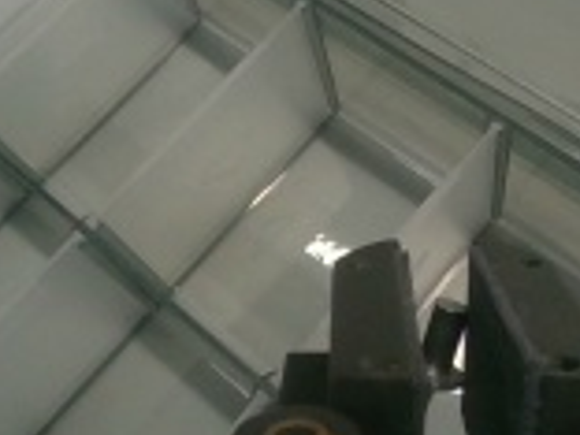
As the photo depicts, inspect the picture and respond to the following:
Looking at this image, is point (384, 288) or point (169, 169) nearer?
point (384, 288)

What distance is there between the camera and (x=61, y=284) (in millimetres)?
155

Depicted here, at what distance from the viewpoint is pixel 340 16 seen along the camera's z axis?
16.8cm

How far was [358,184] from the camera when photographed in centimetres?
19.0

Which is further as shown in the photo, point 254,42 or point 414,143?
point 254,42

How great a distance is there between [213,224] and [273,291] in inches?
0.79

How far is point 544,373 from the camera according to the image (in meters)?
0.074

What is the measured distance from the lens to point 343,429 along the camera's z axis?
7.3 centimetres

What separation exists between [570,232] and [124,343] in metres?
0.103

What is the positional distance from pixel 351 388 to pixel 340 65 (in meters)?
0.134

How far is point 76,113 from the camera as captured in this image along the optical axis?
204mm

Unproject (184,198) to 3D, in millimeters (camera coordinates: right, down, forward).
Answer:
(-22, -4, 171)

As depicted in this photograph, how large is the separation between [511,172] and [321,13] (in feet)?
0.182

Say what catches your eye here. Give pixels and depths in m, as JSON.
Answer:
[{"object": "box", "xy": [35, 202], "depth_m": 0.206}]

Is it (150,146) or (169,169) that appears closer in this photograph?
(169,169)

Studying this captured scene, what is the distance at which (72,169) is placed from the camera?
209 millimetres

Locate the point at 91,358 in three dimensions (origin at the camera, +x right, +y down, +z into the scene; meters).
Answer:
(-0.043, 0.031, 0.178)

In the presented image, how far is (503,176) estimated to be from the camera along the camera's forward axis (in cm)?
16.1
